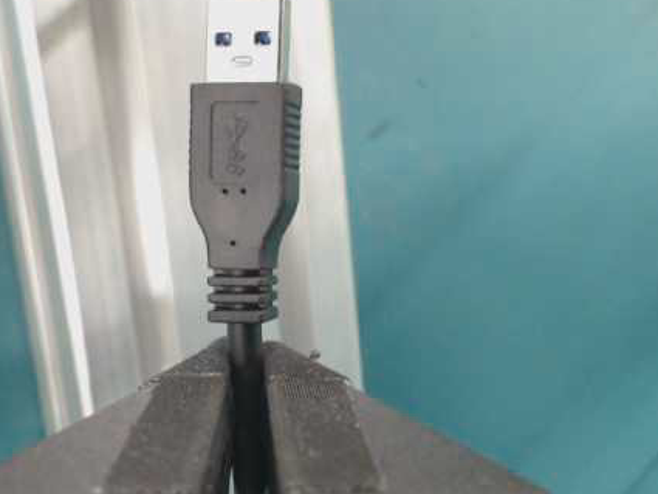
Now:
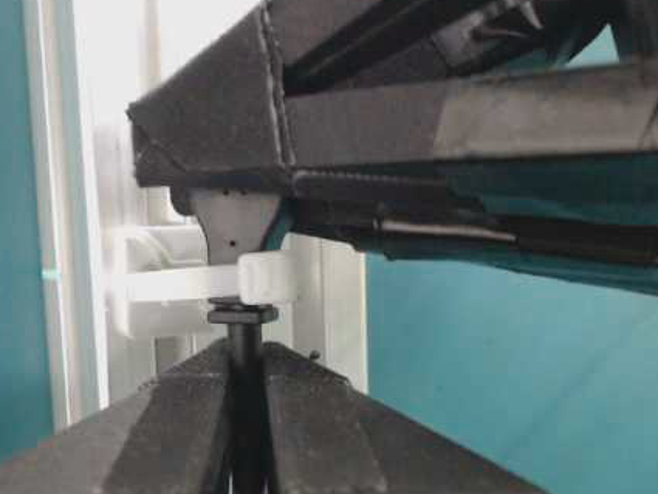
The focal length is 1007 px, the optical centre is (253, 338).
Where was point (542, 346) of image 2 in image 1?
[533, 42]
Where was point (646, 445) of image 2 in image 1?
[653, 161]
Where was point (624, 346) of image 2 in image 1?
[625, 48]
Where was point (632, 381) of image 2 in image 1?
[635, 89]
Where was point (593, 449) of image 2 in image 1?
[595, 163]
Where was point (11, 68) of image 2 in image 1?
out of view
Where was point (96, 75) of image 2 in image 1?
out of view
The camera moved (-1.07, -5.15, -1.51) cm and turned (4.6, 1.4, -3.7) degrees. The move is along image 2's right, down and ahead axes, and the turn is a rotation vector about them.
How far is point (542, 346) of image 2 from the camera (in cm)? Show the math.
Match in image 1: (533, 42)
Lens distortion: small
Corrected for the turn = (533, 42) rotated by (-4.6, -1.4, 3.7) degrees = (517, 147)
Parallax in y = 147 - 346 = -199 px
Pixels from centre = 147 - 338 = -191 px
Depth = (focal length × move down - pixels from centre × move ahead) / parallax = (1007 × (-5.15) - (-191) × (-1.51)) / (-199) = (-5186.05 - 288.41) / (-199) = -5474.46 / (-199) = 27.5 cm
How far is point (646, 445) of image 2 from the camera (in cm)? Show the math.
Match in image 1: (653, 161)
Lens distortion: small
Corrected for the turn = (653, 161) rotated by (-4.6, -1.4, 3.7) degrees = (629, 269)
Parallax in y = 269 - 445 = -176 px
Pixels from centre = 269 - 338 = -69 px
Depth = (focal length × move down - pixels from centre × move ahead) / parallax = (1007 × (-5.15) - (-69) × (-1.51)) / (-176) = (-5186.05 - 104.19) / (-176) = -5290.24 / (-176) = 30.1 cm
